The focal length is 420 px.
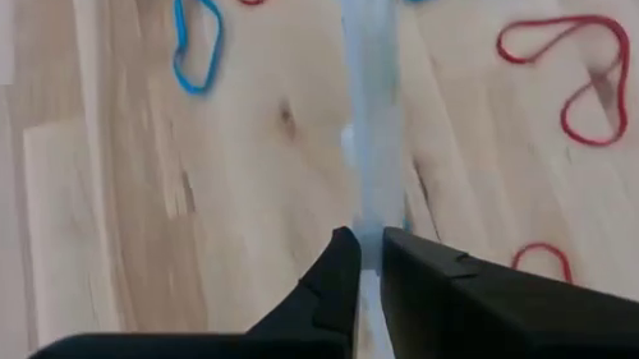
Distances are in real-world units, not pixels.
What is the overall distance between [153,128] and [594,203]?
0.265 metres

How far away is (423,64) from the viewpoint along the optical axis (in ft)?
0.831

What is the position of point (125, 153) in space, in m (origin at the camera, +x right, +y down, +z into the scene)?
(-0.122, -0.016, 0.260)

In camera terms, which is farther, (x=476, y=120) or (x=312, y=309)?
(x=476, y=120)

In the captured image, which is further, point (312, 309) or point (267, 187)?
point (267, 187)

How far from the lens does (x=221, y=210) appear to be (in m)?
0.247

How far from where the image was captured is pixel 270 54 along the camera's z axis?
0.866ft

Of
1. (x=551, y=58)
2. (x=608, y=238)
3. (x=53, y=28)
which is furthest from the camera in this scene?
(x=53, y=28)

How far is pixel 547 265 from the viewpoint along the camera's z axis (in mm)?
224

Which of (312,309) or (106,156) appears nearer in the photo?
(312,309)

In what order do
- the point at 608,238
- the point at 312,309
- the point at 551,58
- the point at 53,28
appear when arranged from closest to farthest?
the point at 312,309 < the point at 608,238 < the point at 551,58 < the point at 53,28

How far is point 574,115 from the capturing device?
23.9 cm

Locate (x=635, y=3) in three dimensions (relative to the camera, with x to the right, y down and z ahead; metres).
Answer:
(0.194, -0.108, 0.248)

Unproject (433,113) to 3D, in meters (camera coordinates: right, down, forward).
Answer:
(0.069, -0.040, 0.247)

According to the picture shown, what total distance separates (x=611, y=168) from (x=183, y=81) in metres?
0.260

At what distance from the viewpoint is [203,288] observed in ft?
0.785

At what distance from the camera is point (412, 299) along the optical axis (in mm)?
72

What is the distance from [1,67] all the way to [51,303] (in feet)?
0.542

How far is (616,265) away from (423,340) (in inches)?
8.35

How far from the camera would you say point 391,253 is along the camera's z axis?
9.0 cm

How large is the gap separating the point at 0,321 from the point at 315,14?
0.269m

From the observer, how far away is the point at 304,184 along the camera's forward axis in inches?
9.67

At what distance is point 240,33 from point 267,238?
134 millimetres
